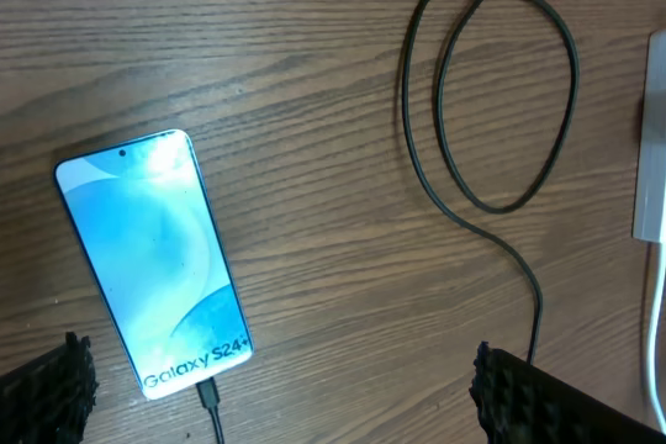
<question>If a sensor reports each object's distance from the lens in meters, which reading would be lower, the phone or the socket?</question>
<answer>The phone.</answer>
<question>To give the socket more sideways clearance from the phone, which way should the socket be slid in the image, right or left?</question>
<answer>Right.</answer>
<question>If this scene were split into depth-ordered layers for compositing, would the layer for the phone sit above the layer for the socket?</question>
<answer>Yes.</answer>
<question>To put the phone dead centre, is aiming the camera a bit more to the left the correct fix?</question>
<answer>Yes.</answer>
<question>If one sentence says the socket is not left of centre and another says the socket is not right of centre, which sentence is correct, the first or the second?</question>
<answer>The first.</answer>
